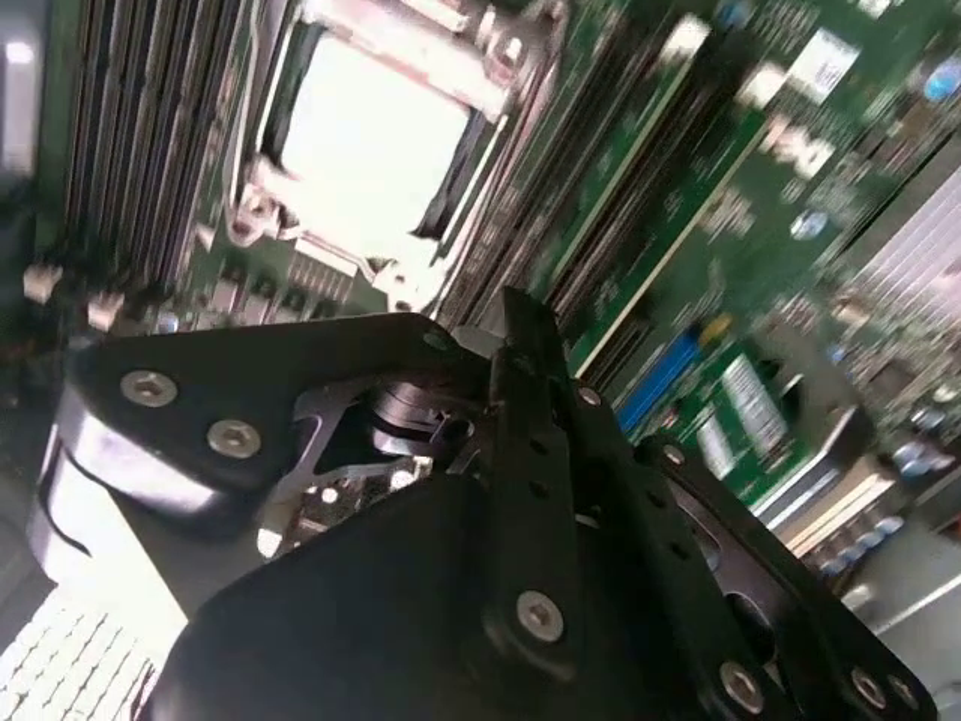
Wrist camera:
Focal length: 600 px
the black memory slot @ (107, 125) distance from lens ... 17.1 cm
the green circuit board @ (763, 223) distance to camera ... 17.2 cm
